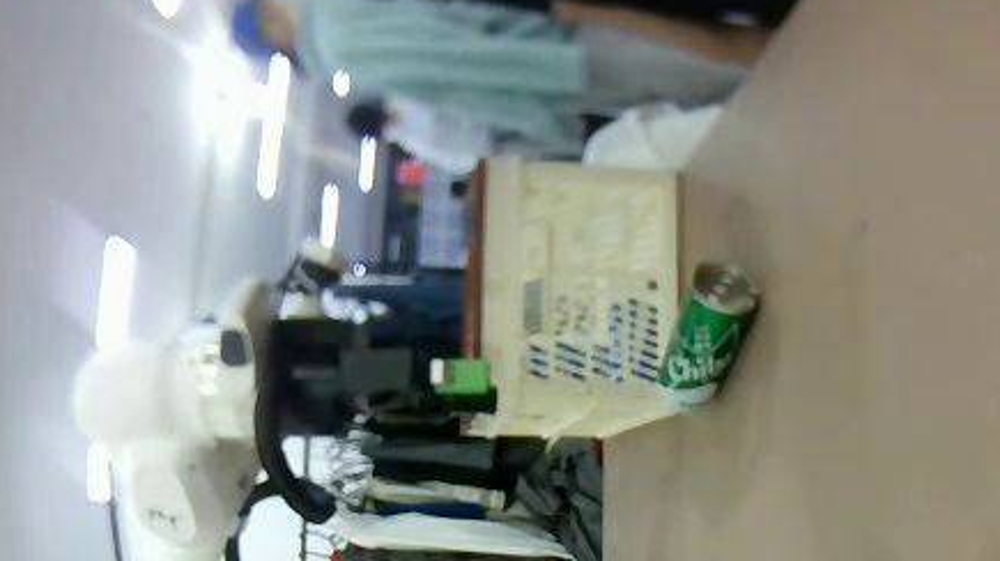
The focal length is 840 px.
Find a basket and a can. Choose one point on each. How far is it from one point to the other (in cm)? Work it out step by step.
Basket: pixel (578, 240), depth ≈ 81.0 cm
Can: pixel (720, 309), depth ≈ 60.9 cm
Gap in the image plane ≈ 13.2 cm
Depth gap = 81.0 - 60.9 = 20.1 cm
Total distance = √(gap in the image plane² + depth gap²) = √(13.2² + 20.1²) = 24.0 cm
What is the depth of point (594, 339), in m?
0.816
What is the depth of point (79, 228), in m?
2.777
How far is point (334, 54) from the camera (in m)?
1.713
